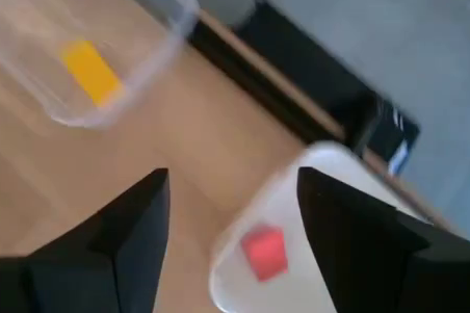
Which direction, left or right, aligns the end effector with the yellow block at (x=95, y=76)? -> Left
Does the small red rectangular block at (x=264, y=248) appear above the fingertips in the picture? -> No
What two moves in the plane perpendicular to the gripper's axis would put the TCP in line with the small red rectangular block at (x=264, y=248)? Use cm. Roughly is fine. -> Right: 5 centimeters, down: 15 centimeters
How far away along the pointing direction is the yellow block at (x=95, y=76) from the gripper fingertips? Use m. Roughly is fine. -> 0.20 meters
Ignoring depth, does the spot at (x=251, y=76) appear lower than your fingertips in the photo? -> No
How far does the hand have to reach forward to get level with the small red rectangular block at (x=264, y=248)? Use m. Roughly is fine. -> 0.15 meters
